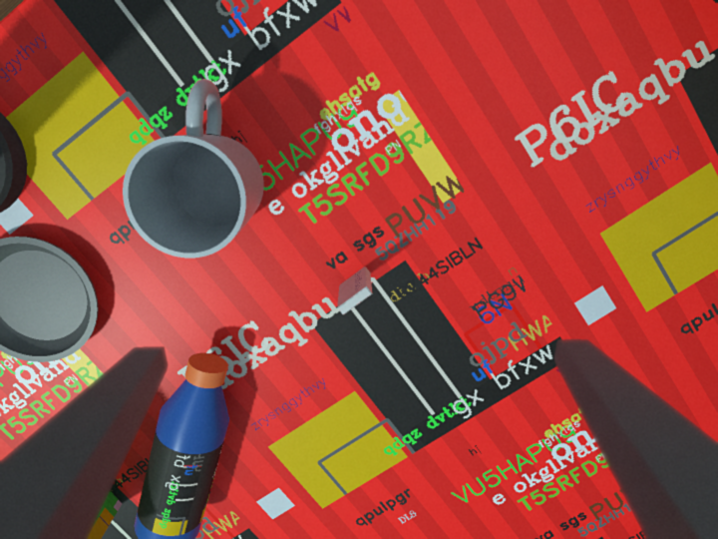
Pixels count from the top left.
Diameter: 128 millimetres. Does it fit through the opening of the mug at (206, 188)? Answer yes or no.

no

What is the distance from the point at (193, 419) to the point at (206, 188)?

172 millimetres

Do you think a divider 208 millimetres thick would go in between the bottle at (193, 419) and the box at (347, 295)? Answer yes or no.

no

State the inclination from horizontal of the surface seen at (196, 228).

87°

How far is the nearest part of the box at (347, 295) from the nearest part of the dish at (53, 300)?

185 millimetres

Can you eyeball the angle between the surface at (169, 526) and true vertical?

79°

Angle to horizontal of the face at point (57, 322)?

0°

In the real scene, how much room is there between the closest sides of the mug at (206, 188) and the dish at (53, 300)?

84 millimetres

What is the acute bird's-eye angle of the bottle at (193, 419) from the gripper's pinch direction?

72°

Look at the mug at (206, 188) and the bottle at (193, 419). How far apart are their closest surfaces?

96 millimetres

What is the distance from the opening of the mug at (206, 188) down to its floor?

74 millimetres

